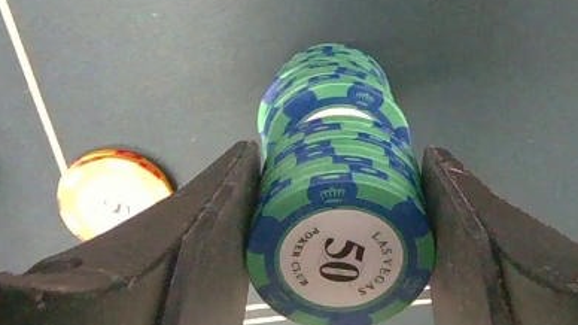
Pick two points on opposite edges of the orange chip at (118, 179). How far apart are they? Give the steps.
Physical size ≈ 3.9 cm
Endpoints: (60, 213), (153, 160)
Apparent size = √((153 − 60)² + (213 − 160)²) = 107 px
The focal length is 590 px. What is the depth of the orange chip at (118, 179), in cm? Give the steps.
Depth = focal length × physical size ÷ apparent size = 590 × 3.9 ÷ 107 = 21.5 cm
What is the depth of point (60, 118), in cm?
19.9
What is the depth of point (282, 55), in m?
0.193
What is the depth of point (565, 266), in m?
0.073
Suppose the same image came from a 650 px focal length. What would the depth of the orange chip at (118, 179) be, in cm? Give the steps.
Depth = focal length × physical size ÷ apparent size = 650 × 3.9 ÷ 107 = 23.7 cm
